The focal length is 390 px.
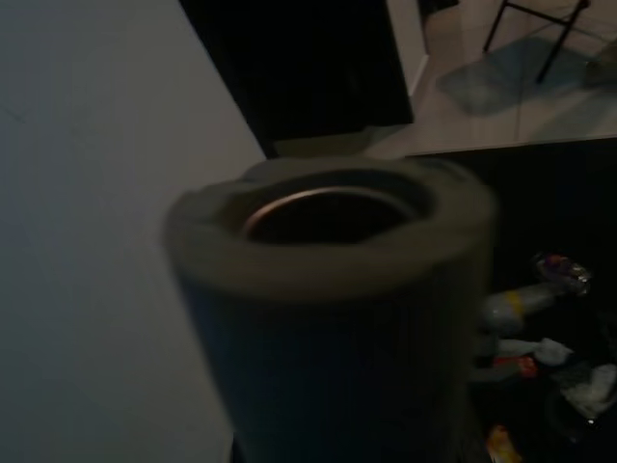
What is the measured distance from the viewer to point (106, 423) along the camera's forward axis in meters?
0.47

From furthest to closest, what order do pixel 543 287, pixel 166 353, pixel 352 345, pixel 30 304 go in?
pixel 543 287, pixel 166 353, pixel 30 304, pixel 352 345

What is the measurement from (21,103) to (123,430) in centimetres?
39.3

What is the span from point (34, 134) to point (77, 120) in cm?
4.8

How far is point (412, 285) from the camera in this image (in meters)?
0.06

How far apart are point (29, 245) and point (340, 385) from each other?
44.1cm

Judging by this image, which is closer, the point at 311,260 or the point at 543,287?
the point at 311,260

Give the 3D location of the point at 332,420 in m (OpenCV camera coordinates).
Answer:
(0.004, 0.035, 0.073)

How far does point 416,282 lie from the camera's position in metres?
0.06

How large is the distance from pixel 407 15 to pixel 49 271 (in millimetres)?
1282

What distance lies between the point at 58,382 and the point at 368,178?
47.1cm

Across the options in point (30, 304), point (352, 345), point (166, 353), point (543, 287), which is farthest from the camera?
point (543, 287)

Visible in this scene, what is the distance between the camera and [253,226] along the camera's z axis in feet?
0.30

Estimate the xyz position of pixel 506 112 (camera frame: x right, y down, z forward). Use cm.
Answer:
(62.2, -37.6, 123.5)

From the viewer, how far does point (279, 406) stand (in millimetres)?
76

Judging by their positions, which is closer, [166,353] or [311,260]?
[311,260]

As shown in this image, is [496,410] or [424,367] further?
[496,410]

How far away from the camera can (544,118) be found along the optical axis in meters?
1.16

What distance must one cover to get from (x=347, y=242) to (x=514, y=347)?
2.377 feet

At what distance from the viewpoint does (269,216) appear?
0.09 metres

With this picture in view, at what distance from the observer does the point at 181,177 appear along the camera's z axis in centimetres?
55.2

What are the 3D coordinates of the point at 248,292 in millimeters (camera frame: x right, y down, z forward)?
(-10, 10, 63)

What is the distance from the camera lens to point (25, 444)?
400mm
